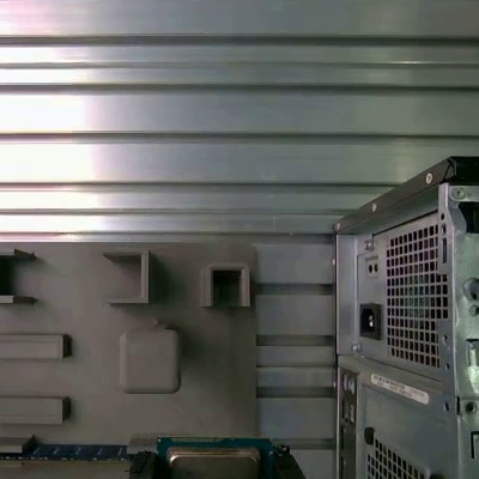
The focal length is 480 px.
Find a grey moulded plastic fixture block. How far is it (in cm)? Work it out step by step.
Position in the image: (225, 282)
Opposite edges: (201, 286), (249, 286)
Size in pixels = 249 − 201 = 48 px
Real size ≈ 3.3 cm
Depth = focal length × real size ÷ size in pixels = 480 × 3.3 ÷ 48 = 33.0 cm
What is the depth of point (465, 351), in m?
0.20
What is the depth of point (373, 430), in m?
0.29
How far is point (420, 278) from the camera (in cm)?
25.7
